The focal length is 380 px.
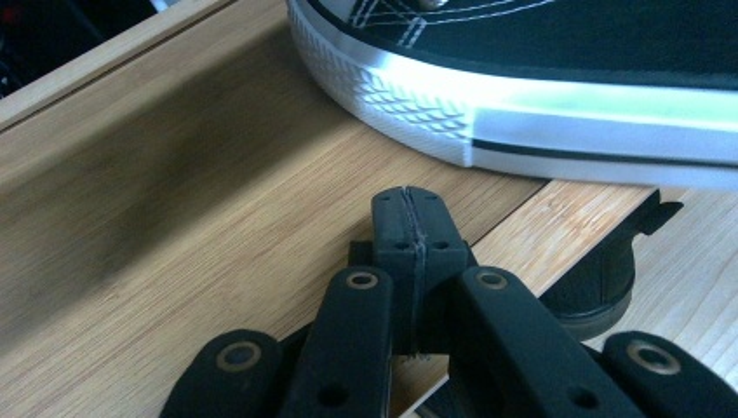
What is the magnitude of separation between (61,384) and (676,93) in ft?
0.599

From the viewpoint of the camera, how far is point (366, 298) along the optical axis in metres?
0.067

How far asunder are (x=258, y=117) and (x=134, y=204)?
0.057 m

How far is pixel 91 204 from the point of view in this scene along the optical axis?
0.476ft

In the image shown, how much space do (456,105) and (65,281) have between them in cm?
14.2

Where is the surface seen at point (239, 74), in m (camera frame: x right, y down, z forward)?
(-0.058, -0.061, 0.169)

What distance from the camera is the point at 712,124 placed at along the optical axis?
0.295 feet

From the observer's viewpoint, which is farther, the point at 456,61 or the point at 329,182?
the point at 329,182

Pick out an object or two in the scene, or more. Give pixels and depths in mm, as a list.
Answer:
- shelf board (173,190): 141 mm

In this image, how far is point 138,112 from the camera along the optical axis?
0.554 feet

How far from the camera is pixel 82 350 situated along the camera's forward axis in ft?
0.374

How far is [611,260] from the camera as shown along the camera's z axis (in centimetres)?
22.1

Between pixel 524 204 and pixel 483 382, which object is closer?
pixel 483 382

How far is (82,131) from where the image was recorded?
0.170 metres

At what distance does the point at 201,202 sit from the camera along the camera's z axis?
0.444ft

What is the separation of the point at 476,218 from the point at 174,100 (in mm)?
141

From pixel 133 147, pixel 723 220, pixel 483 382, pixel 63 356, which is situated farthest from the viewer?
pixel 723 220

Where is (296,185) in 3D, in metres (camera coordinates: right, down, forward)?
(-0.025, -0.008, 0.131)
